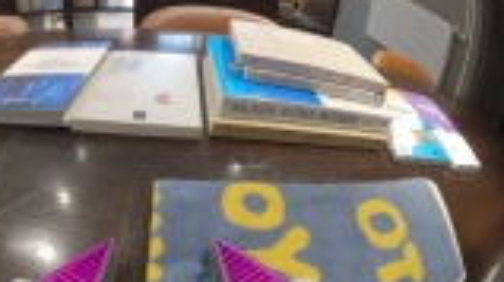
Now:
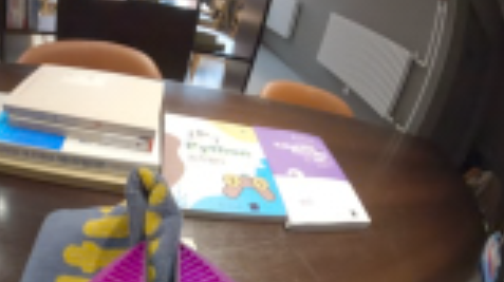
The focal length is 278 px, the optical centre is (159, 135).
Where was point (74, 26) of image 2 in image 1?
[154, 2]
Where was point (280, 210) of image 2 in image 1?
[447, 156]
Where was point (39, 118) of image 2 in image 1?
[287, 71]
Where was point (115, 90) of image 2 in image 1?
[328, 47]
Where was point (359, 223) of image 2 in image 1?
[476, 167]
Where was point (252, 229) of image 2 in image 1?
[438, 172]
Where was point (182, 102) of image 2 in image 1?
hidden
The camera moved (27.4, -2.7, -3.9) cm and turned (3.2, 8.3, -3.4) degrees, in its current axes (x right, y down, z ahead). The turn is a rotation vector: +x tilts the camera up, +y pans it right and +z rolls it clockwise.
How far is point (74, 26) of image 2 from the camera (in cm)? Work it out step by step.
Same point in image 1: (154, 2)
Lens distortion: too large to triangulate
Estimated depth ≈ 135.0 cm
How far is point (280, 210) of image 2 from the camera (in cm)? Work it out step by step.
Same point in image 1: (447, 156)
Lens distortion: too large to triangulate
Estimated depth ≈ 36.1 cm
